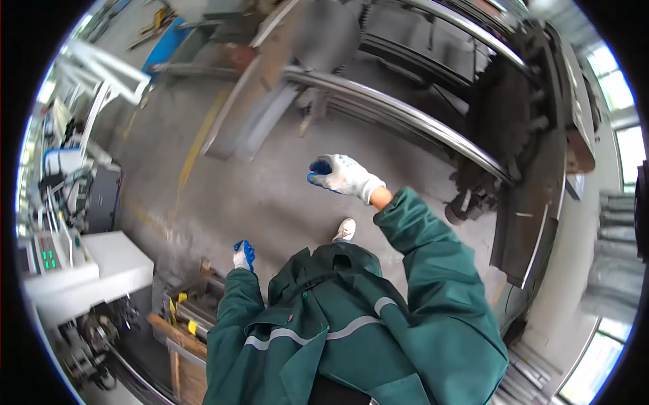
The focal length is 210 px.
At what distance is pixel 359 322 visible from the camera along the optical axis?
0.895ft

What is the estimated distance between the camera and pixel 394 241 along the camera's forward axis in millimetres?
403

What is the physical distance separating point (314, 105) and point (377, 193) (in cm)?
59.3

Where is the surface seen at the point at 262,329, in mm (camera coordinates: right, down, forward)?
(-126, 206, 306)

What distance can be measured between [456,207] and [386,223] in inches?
37.24

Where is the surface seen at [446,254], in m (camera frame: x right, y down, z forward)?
(0.191, 0.073, 0.313)

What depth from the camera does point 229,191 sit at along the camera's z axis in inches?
51.26

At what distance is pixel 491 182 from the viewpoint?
2.266ft

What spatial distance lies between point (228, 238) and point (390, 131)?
4.310 ft

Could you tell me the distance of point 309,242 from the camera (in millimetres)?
1366

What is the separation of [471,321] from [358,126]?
4.186 ft

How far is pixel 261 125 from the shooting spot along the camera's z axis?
542mm

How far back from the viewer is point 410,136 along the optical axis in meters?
1.166

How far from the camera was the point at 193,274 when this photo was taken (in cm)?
127.7

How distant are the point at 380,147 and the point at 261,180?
0.807 m

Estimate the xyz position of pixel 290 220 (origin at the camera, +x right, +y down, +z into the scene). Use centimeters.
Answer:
(-29.0, 6.0, 134.3)

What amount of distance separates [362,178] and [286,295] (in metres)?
0.360

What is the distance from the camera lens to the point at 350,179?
38.4 centimetres
